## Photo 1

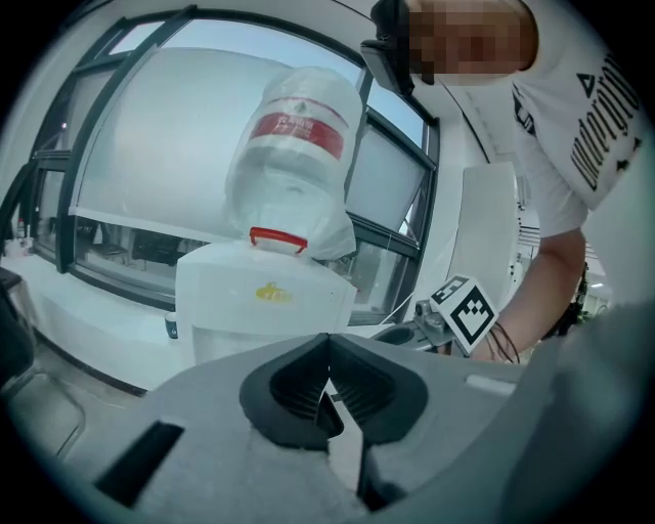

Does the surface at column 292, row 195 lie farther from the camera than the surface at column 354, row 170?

No

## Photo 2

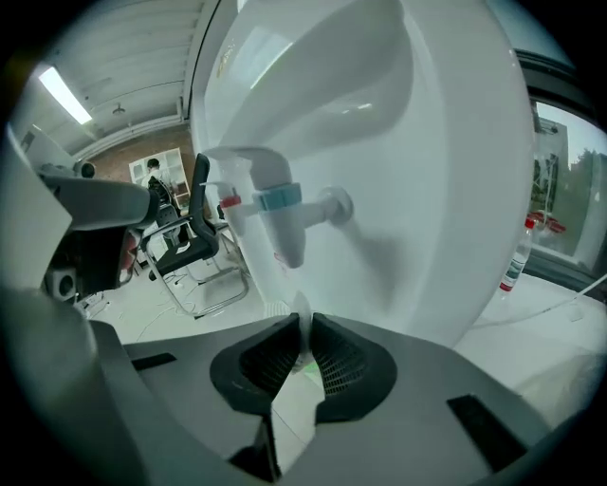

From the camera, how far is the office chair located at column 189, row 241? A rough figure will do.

929 mm

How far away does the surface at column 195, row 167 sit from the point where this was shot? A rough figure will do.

655 mm

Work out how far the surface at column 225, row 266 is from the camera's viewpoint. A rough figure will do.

1424 mm

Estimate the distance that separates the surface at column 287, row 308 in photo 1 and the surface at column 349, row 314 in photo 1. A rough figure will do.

125 mm

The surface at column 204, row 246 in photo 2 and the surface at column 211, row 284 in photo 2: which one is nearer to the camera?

The surface at column 204, row 246 in photo 2

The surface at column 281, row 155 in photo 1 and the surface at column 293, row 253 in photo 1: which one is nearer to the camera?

The surface at column 281, row 155 in photo 1

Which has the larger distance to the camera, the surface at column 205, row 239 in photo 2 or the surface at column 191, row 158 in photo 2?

The surface at column 191, row 158 in photo 2

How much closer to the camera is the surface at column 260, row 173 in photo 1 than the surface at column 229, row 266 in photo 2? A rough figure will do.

1179 mm

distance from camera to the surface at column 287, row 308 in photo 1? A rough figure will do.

231 mm

